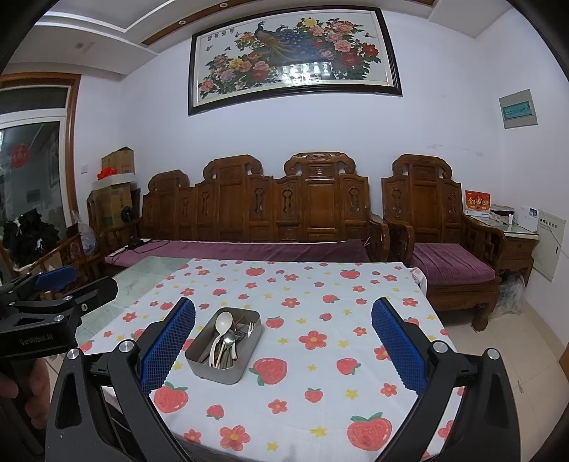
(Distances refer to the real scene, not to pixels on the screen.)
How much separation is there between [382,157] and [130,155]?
2454 mm

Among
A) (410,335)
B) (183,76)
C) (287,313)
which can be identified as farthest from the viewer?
(183,76)

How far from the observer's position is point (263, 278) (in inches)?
32.85

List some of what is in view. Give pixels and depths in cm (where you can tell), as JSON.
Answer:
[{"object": "side table", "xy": [511, 231]}, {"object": "strawberry-and-flower cloth", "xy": [320, 295], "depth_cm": 69.7}, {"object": "metal tray", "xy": [231, 373], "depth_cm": 36.4}, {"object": "white spoon", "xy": [223, 324], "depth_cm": 52.0}]

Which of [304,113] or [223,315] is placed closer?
[223,315]

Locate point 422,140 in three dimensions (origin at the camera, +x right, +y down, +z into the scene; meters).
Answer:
(1.064, -0.761, 1.300)

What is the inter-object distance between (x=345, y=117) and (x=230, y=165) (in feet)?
3.200

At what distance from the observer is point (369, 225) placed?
1.417m

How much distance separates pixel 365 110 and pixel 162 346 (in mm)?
1760

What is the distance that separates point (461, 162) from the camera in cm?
123.8

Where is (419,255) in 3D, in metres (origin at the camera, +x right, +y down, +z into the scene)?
(0.792, 0.094, 1.103)

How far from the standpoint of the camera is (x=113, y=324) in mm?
521

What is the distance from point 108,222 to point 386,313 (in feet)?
7.647

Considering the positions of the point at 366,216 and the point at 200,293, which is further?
the point at 366,216

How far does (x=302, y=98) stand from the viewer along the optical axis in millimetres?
1429

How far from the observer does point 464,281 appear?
831mm

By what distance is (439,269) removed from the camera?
913mm

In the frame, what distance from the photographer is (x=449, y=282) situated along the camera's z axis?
855 millimetres
